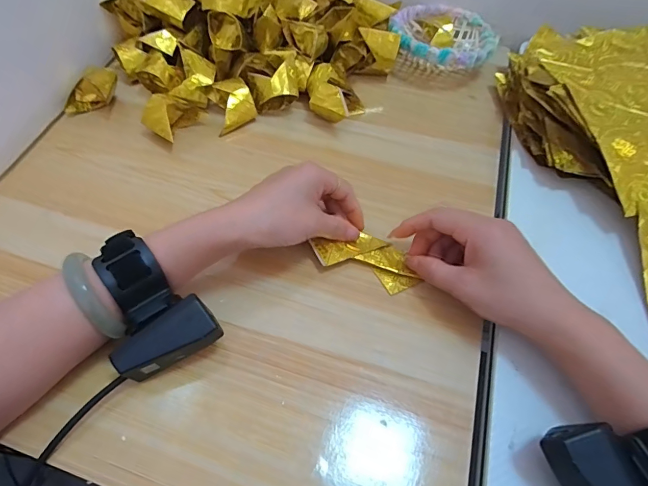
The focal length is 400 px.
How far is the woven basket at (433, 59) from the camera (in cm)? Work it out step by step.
Edges: (390, 31), (494, 31)
Actual span ≈ 12.4 cm
Apparent span = 494 - 390 = 104 px
Depth = focal length × actual span / apparent span = 400 × 12.4 / 104 = 47.7 cm
